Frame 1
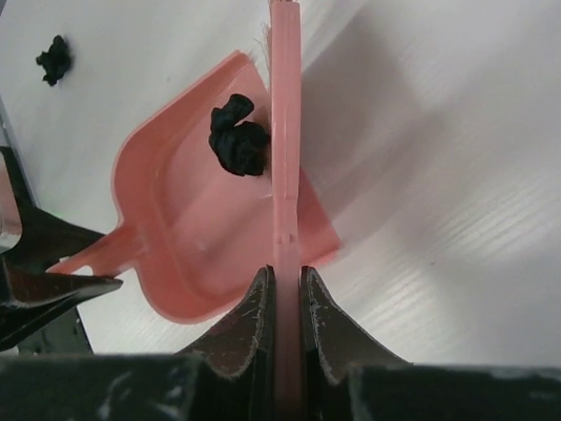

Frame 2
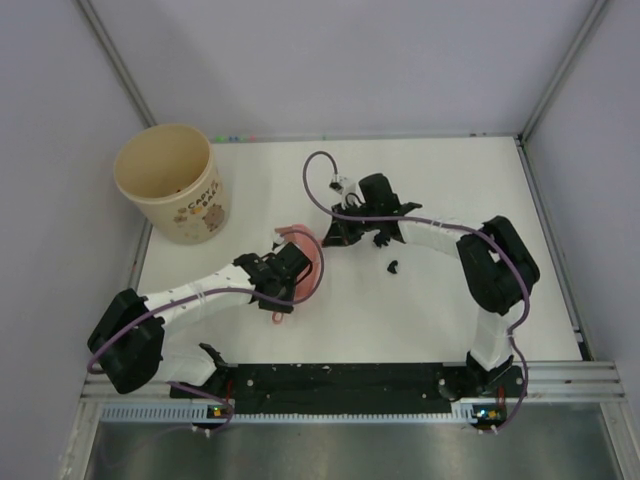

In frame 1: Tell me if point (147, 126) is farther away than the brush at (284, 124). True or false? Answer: True
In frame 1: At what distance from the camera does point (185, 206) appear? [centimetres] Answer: The camera sees point (185, 206) at a depth of 29.6 cm.
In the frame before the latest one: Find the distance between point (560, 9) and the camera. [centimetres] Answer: The estimated depth of point (560, 9) from the camera is 16.4 cm.
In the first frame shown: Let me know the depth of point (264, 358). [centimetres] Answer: Relative to the camera, point (264, 358) sits at a depth of 7.7 cm.
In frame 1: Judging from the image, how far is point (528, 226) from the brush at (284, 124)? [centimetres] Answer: The 3D distance between point (528, 226) and the brush at (284, 124) comes to 11.4 cm.
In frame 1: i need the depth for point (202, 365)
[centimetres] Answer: The camera sees point (202, 365) at a depth of 3.5 cm.
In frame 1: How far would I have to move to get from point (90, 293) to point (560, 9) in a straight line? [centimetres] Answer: As the crow flies, point (90, 293) to point (560, 9) is 29.5 cm.
